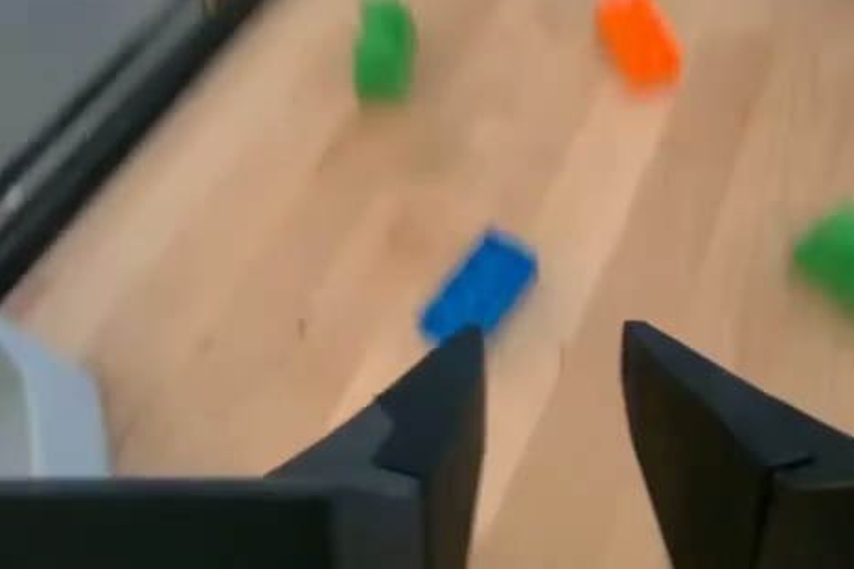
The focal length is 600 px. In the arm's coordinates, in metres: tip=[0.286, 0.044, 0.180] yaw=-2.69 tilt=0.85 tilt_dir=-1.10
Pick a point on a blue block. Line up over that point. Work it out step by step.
Blue block: pixel (477, 282)
Where the gripper would land: (539, 482)
Error right in the picture ≈ -0.029 m
Error up in the picture ≈ 0.092 m
Picture right, in the arm's axes = (cos(yaw), sin(yaw)) = (cos(-2.69), sin(-2.69)) = (-0.900, -0.436)
Picture up, in the arm's axes = (-sin(yaw), cos(yaw)) = (0.436, -0.900)
Move = error right * picture right + error up * picture up = -0.029 * (-0.900, -0.436) + 0.092 * (0.436, -0.900) = (0.066, -0.070) m
Target = tip + move = (0.286, 0.044) + (0.066, -0.070) = (0.352, -0.026) m
Length of the move = sqrt(0.066^2 + (-0.070)^2) = 0.096 m
Lined up already (within 0.02 m)? 0.096 >= 0.02, so no
